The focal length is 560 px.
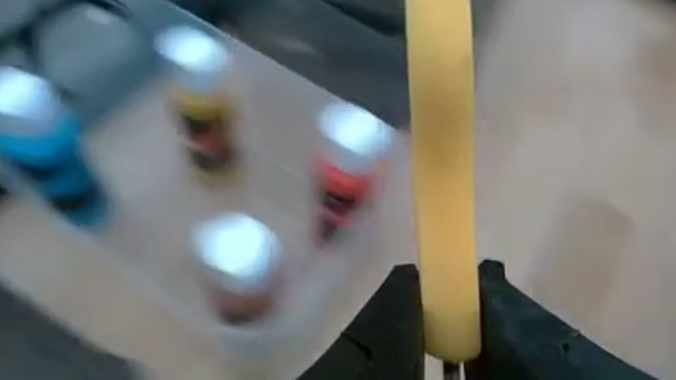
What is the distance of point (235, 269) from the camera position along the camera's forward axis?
22.5 centimetres

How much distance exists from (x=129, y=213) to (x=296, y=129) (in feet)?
0.41

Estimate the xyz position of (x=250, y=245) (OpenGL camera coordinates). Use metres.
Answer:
(-0.035, -0.023, -0.229)

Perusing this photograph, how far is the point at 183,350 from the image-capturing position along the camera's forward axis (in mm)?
309

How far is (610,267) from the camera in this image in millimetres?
346

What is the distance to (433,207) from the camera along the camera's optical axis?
89 millimetres

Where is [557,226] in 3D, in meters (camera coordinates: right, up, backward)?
(0.148, -0.025, -0.362)

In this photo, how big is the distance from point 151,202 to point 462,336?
0.31 meters

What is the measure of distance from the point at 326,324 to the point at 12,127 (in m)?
0.19

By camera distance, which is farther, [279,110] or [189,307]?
[279,110]

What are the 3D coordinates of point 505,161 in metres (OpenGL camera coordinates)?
(0.121, 0.020, -0.391)

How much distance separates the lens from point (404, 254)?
347 millimetres

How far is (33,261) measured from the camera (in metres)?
0.34

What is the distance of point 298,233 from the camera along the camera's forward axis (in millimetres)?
352

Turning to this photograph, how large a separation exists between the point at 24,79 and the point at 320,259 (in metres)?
0.18

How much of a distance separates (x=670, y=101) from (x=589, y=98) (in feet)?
0.23

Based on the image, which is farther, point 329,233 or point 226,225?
point 329,233

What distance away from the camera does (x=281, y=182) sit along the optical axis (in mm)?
374

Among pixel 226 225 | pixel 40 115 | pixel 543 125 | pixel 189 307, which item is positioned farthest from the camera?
pixel 543 125

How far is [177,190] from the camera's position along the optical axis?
0.37 metres

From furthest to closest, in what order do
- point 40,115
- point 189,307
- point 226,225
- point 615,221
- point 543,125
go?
point 543,125
point 615,221
point 189,307
point 40,115
point 226,225

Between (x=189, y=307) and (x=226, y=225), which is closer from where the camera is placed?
(x=226, y=225)

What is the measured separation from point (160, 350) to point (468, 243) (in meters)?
0.26
